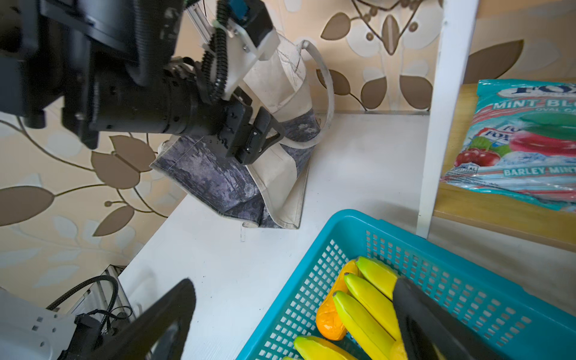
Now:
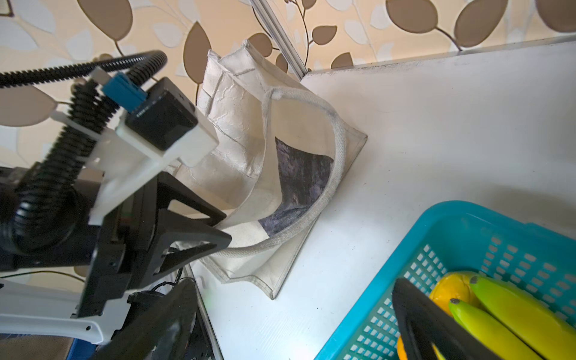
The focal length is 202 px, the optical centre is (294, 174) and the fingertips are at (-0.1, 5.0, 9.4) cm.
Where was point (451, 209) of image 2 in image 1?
[345, 214]
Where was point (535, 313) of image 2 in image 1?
[386, 273]
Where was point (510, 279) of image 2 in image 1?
[379, 258]
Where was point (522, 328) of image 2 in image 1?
[381, 284]
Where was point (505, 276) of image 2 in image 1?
[377, 257]
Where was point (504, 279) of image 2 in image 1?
[378, 259]
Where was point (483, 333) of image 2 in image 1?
[360, 290]
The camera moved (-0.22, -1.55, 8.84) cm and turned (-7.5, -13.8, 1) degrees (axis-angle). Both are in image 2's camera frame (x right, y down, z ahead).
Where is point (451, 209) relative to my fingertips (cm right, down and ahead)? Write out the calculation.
In image 1: (345, 214)
Lens distortion: small
Corrected for the turn = (345, 214) rotated by (7.5, 13.8, -1) degrees = (400, 188)
Disparity in x = 400 - 451 = -51 px
Pixels from centre = 400 - 294 = 106 px
Depth = (focal length · move right - pixels from centre · move ahead) / disparity = (202 · (-0.22) - 106 · 8.84) / (-51) = (-44.44 - 937.04) / (-51) = -981.48 / (-51) = 19.2 cm
Right of the camera ≈ 14.9 cm
Down from the camera ≈ 3.1 cm
Offset = (right, down, depth) - fingertips = (14.9, 3.1, 19.2) - (-0.1, 5.0, 9.4) = (15.0, -1.9, 9.8) cm
Between the fingers? no
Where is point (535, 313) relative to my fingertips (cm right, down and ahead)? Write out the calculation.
In image 1: (386, 273)
Lens distortion: small
Corrected for the turn = (386, 273) rotated by (7.5, 13.8, -1) degrees = (447, 252)
Disparity in x = 447 - 535 = -88 px
Pixels from centre = 447 - 294 = 153 px
Depth = (focal length · move right - pixels from centre · move ahead) / disparity = (202 · (-0.22) - 153 · 8.84) / (-88) = (-44.44 - 1352.52) / (-88) = -1396.96 / (-88) = 15.9 cm
Right of the camera ≈ 18.9 cm
Down from the camera ≈ 10.3 cm
Offset = (right, down, depth) - fingertips = (18.9, 10.3, 15.9) - (-0.1, 5.0, 9.4) = (19.0, 5.3, 6.5) cm
Between the fingers? no
